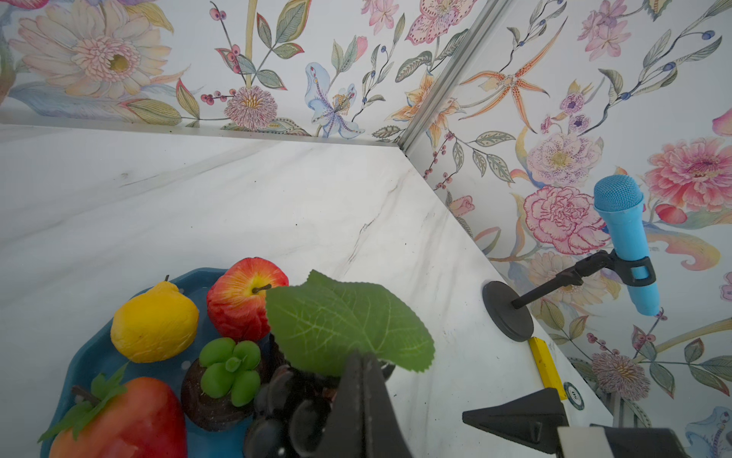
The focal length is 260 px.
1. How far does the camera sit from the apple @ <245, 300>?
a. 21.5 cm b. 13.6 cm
a
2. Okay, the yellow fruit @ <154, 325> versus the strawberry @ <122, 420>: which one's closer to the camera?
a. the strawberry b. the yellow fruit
a
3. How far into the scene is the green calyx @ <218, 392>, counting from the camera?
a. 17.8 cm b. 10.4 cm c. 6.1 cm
a
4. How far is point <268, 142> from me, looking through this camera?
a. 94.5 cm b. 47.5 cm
b
